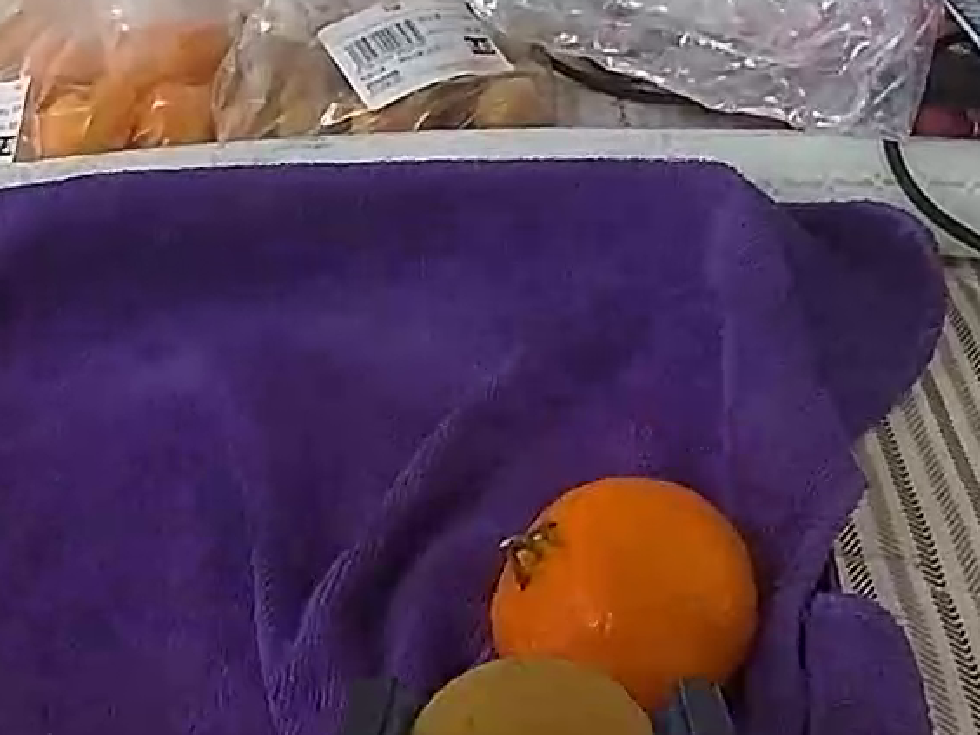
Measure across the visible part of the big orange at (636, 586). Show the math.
Actual size ~ 4.0 cm
Edges: (514, 542), (756, 630)
Apparent size = sqrt((756 - 514)**2 + (630 - 542)**2) = 258 px
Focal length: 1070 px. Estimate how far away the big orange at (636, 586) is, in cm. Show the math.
Depth = focal length * actual size / apparent size = 1070 * 4.0 / 258 = 16.6 cm
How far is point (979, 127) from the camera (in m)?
0.29
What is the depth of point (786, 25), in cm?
25.5
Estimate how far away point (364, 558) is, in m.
0.20
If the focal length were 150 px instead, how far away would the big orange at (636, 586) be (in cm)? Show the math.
Depth = focal length * actual size / apparent size = 150 * 4.0 / 258 = 2.3 cm
